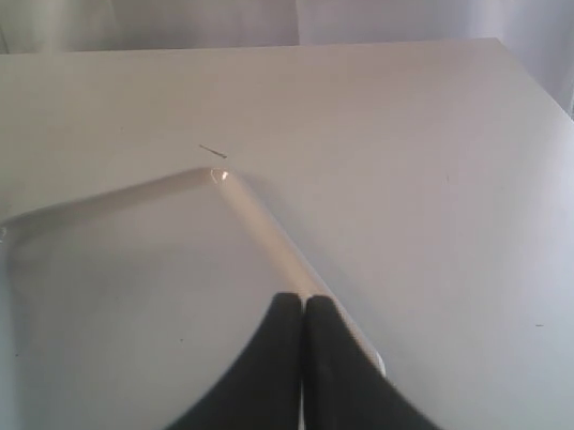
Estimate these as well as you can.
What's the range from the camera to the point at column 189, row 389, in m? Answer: 0.303 m from the camera.
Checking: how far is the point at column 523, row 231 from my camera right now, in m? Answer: Approximately 0.393 m.
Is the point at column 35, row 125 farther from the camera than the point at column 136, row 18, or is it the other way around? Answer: The farther one is the point at column 136, row 18.
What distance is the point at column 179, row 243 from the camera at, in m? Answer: I'd say 0.399 m.
